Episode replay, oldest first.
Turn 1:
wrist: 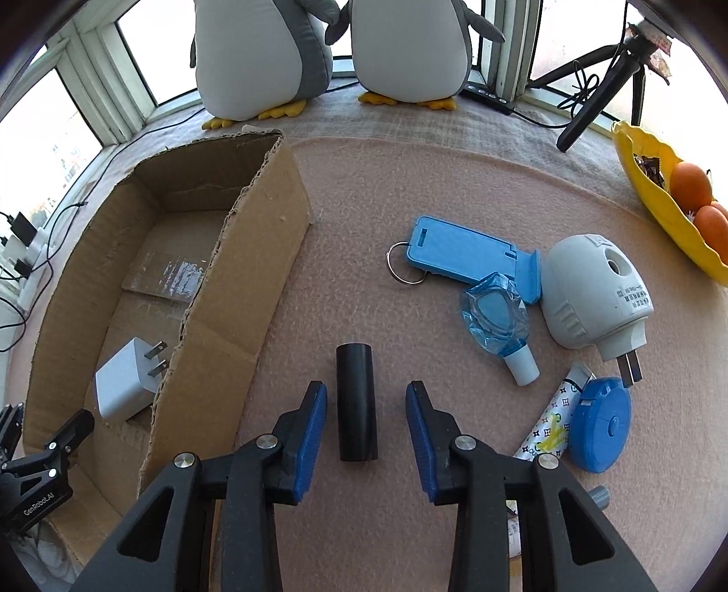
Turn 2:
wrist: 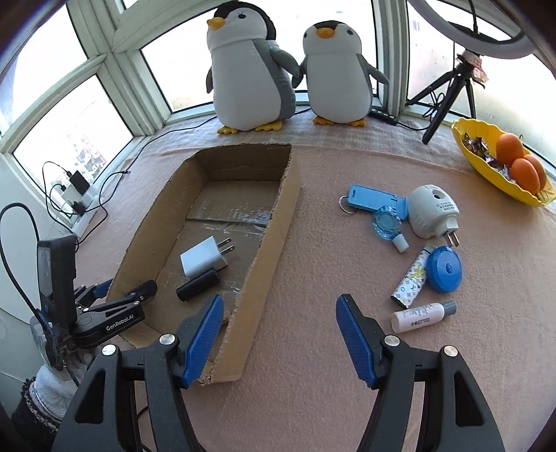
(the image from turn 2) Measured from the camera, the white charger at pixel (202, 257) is 22.2 cm away.
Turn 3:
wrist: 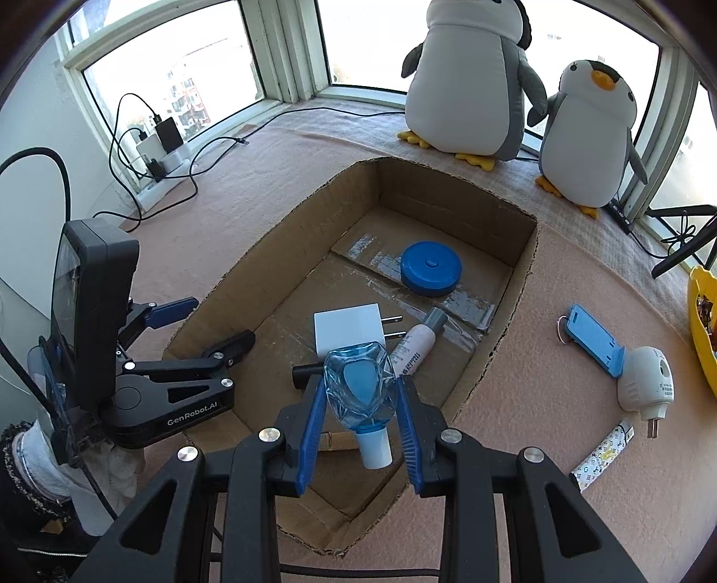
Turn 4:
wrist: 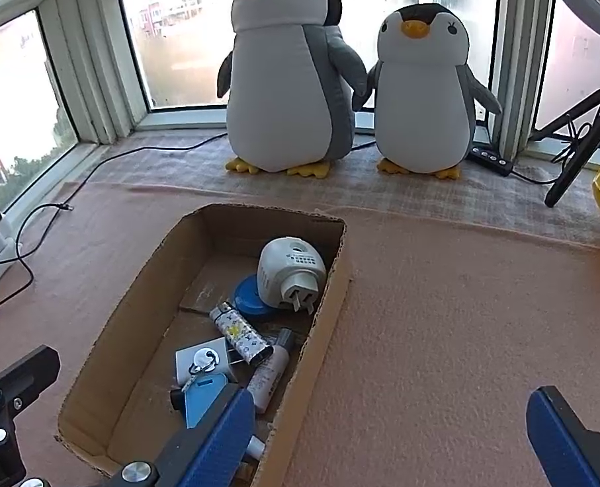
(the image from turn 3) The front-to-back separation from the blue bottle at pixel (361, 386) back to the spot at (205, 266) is 15.5 cm.
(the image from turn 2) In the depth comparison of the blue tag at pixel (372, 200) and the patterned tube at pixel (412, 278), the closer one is the patterned tube.
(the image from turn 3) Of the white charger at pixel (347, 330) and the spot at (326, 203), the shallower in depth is the white charger at pixel (347, 330).
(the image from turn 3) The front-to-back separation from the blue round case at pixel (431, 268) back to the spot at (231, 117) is 24.6 cm.
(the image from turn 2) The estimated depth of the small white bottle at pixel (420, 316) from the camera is 15.2 cm.
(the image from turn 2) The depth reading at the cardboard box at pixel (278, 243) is 21.4 cm.
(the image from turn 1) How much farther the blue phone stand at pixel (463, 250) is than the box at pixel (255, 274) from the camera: 3.1 cm.
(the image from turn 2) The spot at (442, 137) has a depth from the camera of 29.6 cm.
